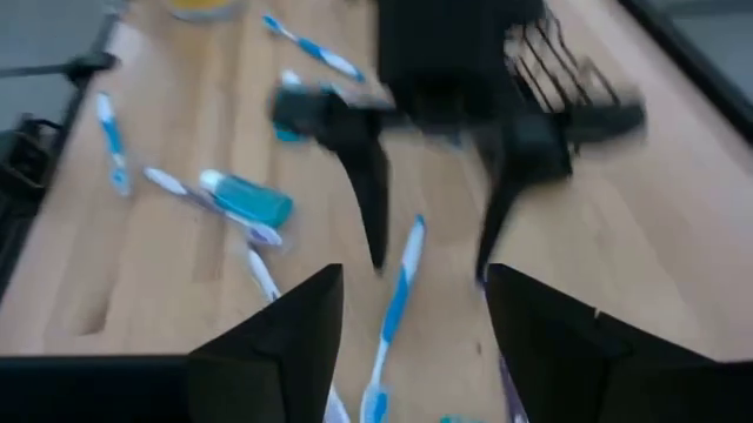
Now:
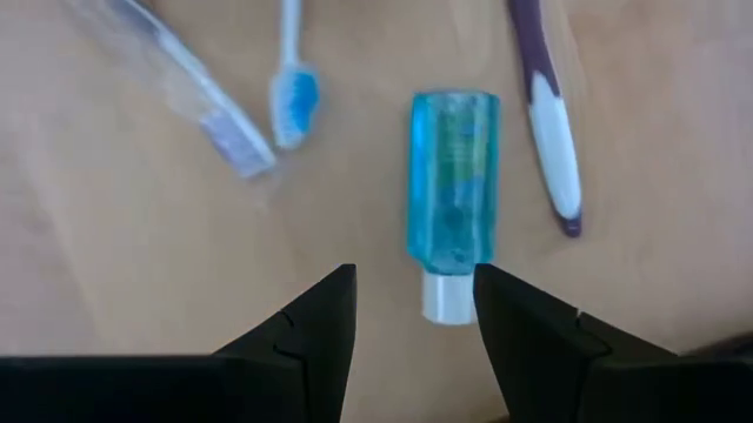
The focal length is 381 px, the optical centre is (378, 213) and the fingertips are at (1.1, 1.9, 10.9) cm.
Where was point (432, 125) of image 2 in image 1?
out of view
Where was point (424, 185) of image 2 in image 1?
out of view
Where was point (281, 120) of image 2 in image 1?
[364, 419]
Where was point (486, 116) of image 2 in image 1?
out of view
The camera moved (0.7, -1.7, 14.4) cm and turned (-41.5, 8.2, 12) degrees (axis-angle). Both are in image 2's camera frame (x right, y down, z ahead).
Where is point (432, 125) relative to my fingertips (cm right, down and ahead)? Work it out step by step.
Match in image 1: out of view, so can't triangulate
Estimated depth ≈ 14.2 cm
Right of the camera = (x - centre x) · depth / focal length = (432 - 378) · 14.2 / 381 = 2.0 cm
Down from the camera = (y - centre y) · depth / focal length = (125 - 213) · 14.2 / 381 = -3.3 cm
Offset = (right, down, depth) - fingertips = (2.0, -3.3, 14.2) - (1.1, 1.9, 10.9) = (0.9, -5.2, 3.3) cm
Between the fingers? no
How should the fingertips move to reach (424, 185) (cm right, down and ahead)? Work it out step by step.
Match in image 1: out of view, so can't triangulate
Estimated depth ≈ 14.4 cm
Right of the camera = (x - centre x) · depth / focal length = (424 - 378) · 14.4 / 381 = 1.7 cm
Down from the camera = (y - centre y) · depth / focal length = (185 - 213) · 14.4 / 381 = -1.1 cm
Offset = (right, down, depth) - fingertips = (1.7, -1.1, 14.4) - (1.1, 1.9, 10.9) = (0.6, -3.0, 3.5) cm
Between the fingers? no
